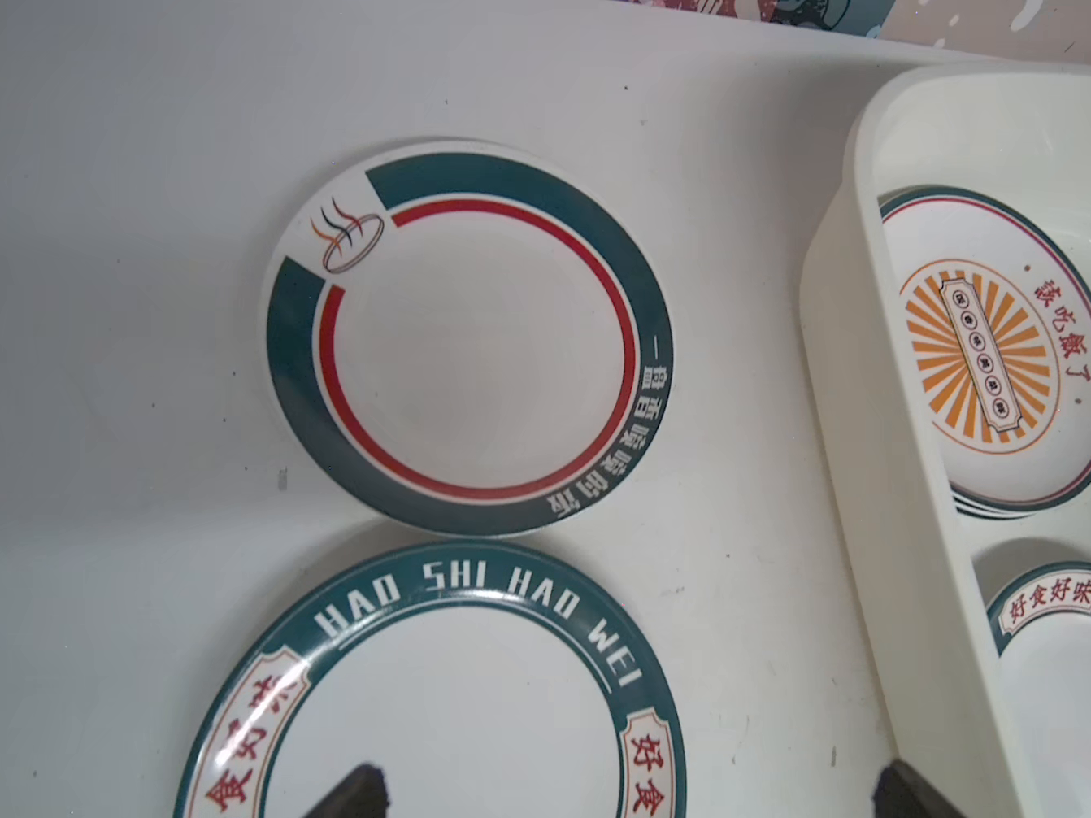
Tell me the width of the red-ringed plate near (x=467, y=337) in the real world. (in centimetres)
18.1cm
